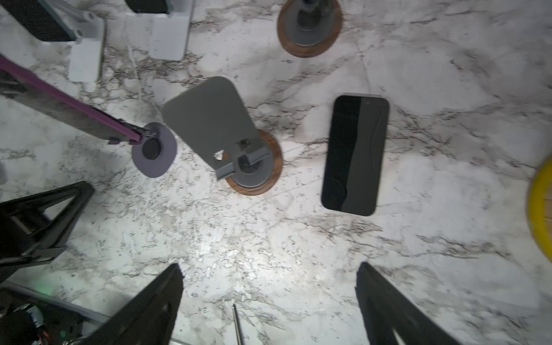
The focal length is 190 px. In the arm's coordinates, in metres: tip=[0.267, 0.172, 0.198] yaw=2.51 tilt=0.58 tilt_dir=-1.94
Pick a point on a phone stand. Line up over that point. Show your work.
Phone stand: at (205, 114)
Where the gripper would land: (291, 217)
Gap right in the image ≈ -0.069 m
Gap up in the image ≈ 0.102 m
Image right, in the arm's axes = (cos(yaw), sin(yaw)) = (cos(2.51), sin(2.51)) = (-0.807, 0.590)
Image up, in the arm's axes = (-sin(yaw), cos(yaw)) = (-0.590, -0.807)
Move = gap right × image right + gap up × image up = -0.069 × (-0.807, 0.590) + 0.102 × (-0.590, -0.807) = (-0.004, -0.123) m
Target = tip + move = (0.267, 0.172) + (-0.004, -0.123) = (0.263, 0.049) m
Length of the move = √((-0.004)² + (-0.123)²) = 0.123 m
Already lined up (within 0.02 m)? 0.123 ≥ 0.02, so no
